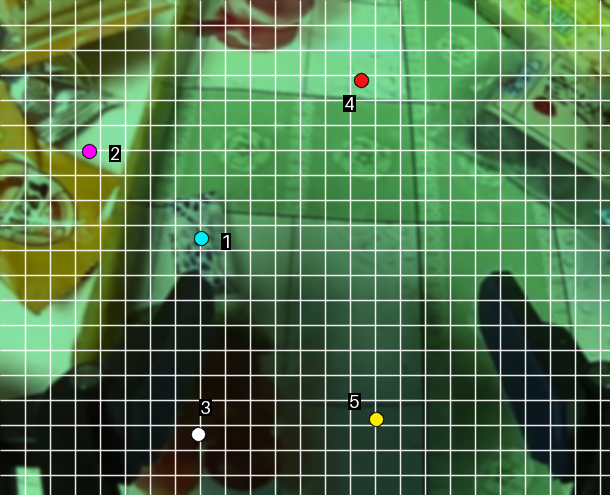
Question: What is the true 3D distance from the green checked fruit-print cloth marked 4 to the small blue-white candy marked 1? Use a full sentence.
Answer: In the real scene, the green checked fruit-print cloth marked 4 and the small blue-white candy marked 1 are separated by 10.5 cm, point to point.

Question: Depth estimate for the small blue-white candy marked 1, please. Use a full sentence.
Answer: The small blue-white candy marked 1 appears at a camera distance of 15.4 cm.

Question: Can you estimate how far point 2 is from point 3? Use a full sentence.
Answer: Point 3 and point 2 sit about 11.7 cm from each other.

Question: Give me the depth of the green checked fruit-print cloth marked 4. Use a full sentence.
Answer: The range from the camera to the green checked fruit-print cloth marked 4 is 20.3 cm.

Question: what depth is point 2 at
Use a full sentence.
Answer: The camera depth at point 2 is 17.9 cm.

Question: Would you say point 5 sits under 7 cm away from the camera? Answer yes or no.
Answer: No.

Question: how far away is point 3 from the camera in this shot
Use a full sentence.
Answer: Seen from the camera, point 3 lies at a depth of 14.5 cm.

